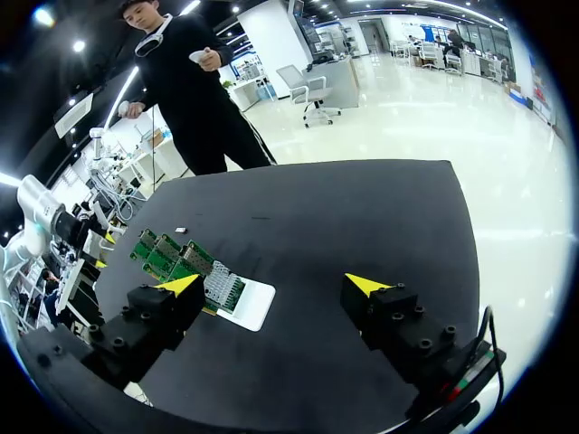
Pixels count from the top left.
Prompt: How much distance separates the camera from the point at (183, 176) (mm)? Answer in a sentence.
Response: The point at (183, 176) lies at roughly 3050 mm from the camera.

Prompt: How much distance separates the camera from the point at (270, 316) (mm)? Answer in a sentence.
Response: The point at (270, 316) lies at roughly 254 mm from the camera.

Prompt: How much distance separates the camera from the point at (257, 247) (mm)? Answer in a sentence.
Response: The point at (257, 247) lies at roughly 353 mm from the camera.

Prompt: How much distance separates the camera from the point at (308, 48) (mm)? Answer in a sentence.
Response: The point at (308, 48) lies at roughly 3017 mm from the camera.

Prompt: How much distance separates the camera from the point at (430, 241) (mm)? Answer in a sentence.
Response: The point at (430, 241) lies at roughly 222 mm from the camera.

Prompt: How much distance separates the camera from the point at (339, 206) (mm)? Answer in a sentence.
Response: The point at (339, 206) lies at roughly 340 mm from the camera.

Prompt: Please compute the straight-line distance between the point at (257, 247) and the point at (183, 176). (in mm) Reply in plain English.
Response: Straight-line distance, the point at (257, 247) to the point at (183, 176): 3230 mm.

